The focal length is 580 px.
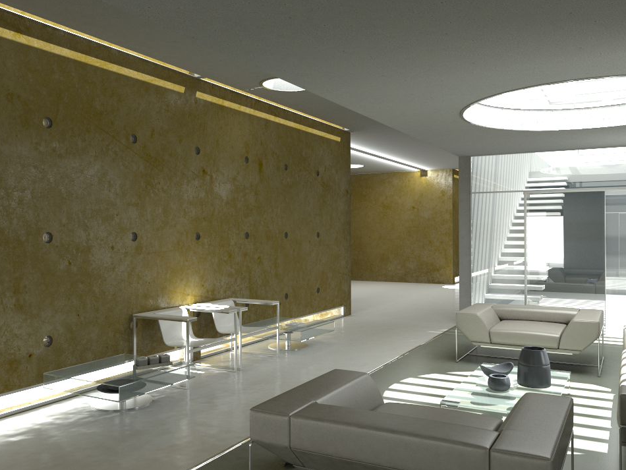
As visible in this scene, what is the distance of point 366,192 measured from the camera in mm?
17911

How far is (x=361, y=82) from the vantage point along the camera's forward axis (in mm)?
4732

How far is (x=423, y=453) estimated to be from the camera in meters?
2.60

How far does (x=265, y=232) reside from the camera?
26.6 feet

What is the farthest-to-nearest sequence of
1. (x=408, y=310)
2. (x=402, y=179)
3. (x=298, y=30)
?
(x=402, y=179) > (x=408, y=310) > (x=298, y=30)

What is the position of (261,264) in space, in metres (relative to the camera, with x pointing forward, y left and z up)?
(8.01, 0.71, -0.41)

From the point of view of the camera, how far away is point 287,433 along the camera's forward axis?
9.64 feet

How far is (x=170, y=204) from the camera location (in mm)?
6428

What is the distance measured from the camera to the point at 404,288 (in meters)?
15.5

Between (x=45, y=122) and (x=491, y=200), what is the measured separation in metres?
6.56

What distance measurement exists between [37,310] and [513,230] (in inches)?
268

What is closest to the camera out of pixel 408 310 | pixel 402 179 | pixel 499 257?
pixel 499 257

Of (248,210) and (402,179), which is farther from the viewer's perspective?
(402,179)

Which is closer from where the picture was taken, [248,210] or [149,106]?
[149,106]

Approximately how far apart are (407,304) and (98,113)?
8102 mm

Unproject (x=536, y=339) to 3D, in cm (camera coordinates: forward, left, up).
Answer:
(624, -238, -111)

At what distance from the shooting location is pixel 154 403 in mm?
5104

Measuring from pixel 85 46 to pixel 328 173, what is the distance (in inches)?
198

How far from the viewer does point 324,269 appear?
968cm

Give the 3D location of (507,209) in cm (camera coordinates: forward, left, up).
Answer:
(904, -301, 40)

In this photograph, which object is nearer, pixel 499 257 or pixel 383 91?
pixel 383 91

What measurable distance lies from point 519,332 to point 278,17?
452 centimetres

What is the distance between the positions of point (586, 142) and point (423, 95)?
390cm
